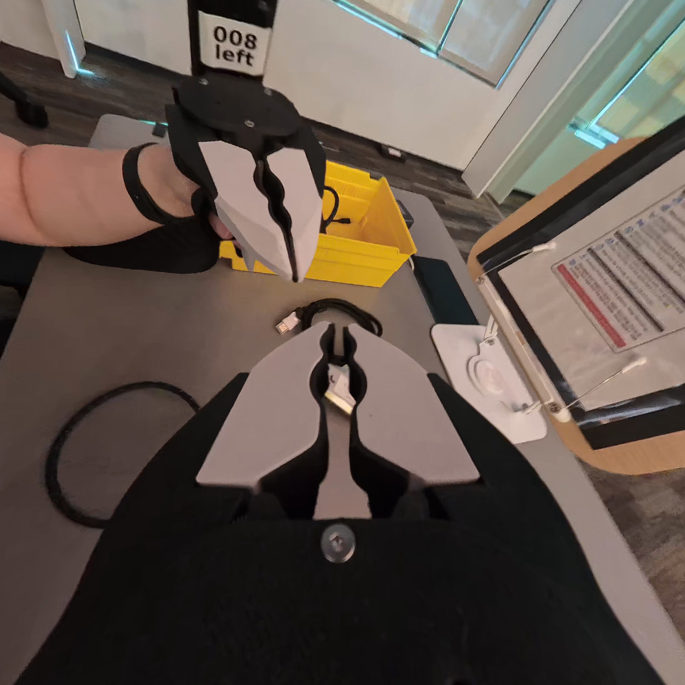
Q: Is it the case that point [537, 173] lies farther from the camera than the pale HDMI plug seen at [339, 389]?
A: Yes.
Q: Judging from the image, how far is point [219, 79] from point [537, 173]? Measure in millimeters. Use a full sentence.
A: The distance from point [219, 79] to point [537, 173] is 4513 millimeters.
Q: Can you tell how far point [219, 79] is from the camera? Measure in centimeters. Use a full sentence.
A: Measured from the camera, point [219, 79] is 18.3 centimeters away.
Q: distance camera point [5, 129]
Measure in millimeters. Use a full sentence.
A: The estimated depth of point [5, 129] from the camera is 1358 millimeters.
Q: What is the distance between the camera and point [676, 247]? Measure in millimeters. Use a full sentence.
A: Looking through the camera, point [676, 247] is about 287 millimeters away.
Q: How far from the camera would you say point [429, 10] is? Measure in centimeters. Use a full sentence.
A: The distance between the lens and point [429, 10] is 213.7 centimeters.
